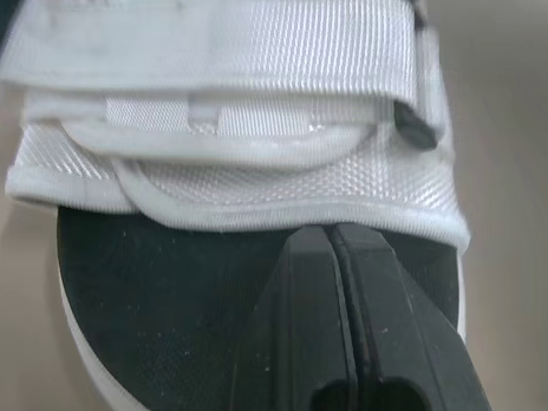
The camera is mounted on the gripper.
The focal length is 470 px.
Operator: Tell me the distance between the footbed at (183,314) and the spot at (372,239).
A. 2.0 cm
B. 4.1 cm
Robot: B
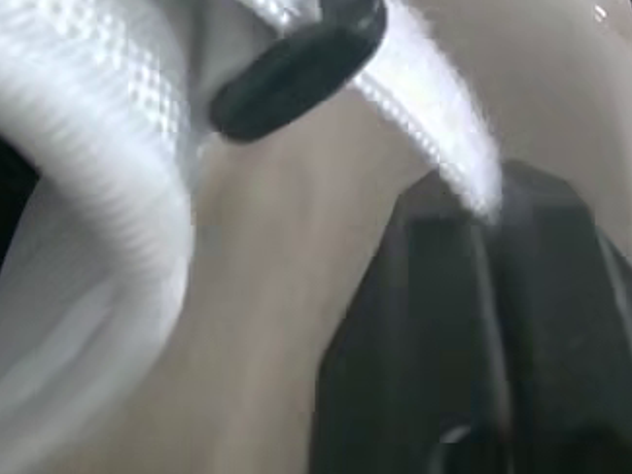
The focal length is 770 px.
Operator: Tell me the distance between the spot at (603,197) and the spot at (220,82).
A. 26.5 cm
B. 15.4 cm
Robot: B
